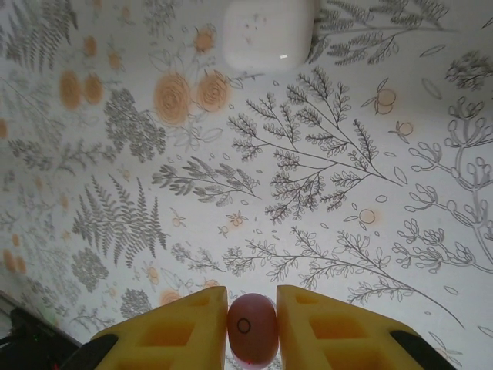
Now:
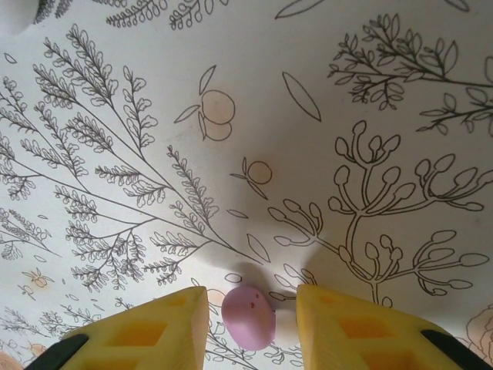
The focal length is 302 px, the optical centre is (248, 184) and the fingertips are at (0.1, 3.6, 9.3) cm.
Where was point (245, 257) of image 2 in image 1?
[391, 182]
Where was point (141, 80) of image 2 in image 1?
[346, 87]
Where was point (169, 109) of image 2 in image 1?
[358, 100]
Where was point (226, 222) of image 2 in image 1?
[382, 160]
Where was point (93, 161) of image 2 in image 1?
[306, 132]
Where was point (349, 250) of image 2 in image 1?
[457, 170]
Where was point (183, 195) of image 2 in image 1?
[358, 146]
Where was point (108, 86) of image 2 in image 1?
[327, 92]
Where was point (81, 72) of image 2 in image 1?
[313, 86]
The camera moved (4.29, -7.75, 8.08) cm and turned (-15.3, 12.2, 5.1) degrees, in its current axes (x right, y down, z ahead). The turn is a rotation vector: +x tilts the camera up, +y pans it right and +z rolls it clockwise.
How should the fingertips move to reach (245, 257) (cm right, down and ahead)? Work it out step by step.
In image 1: (391, 182)
Lens distortion: small
With the camera's turn undone = (391, 182) rotated by (15.3, -12.2, -5.1) degrees = (318, 93)
Shift in y = 93 - 257 = -164 px
Pixels from centre = 93 - 184 = -91 px
Depth = (focal length * move down - pixels from centre * move ahead) / shift = (302 * (-7.75) - (-91) * 8.08) / (-164) = (-2340.5 - (-735.28)) / (-164) = -1605.22 / (-164) = 9.8 cm
Right of the camera = (x - centre x) * depth / focal length = (245 - 248) * 9.8 / 302 = -0.1 cm
Down from the camera = (y - centre y) * depth / focal length = (257 - 184) * 9.8 / 302 = 2.4 cm
Offset = (right, down, depth) - fingertips = (-0.1, 2.4, 9.8) - (0.1, 3.6, 9.3) = (-0.2, -1.2, 0.5) cm
Between the fingers? maybe
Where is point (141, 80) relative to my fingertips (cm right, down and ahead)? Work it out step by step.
In image 1: (346, 87)
Lens distortion: small
With the camera's turn undone = (346, 87) rotated by (15.3, -12.2, -5.1) degrees = (273, -13)
Shift in x = 273 - 141 = 132 px
Pixels from centre = 273 - 248 = 25 px
Depth = (focal length * move right - pixels from centre * move ahead) / shift = (302 * 4.29 - 25 * 8.08) / 132 = (1295.58 - 202) / 132 = 1093.58 / 132 = 8.3 cm
Right of the camera = (x - centre x) * depth / focal length = (141 - 248) * 8.3 / 302 = -2.9 cm
Down from the camera = (y - centre y) * depth / focal length = (80 - 184) * 8.3 / 302 = -2.9 cm
Offset = (right, down, depth) - fingertips = (-2.9, -2.9, 8.3) - (0.1, 3.6, 9.3) = (-3.0, -6.5, -1.0) cm
Between the fingers? no
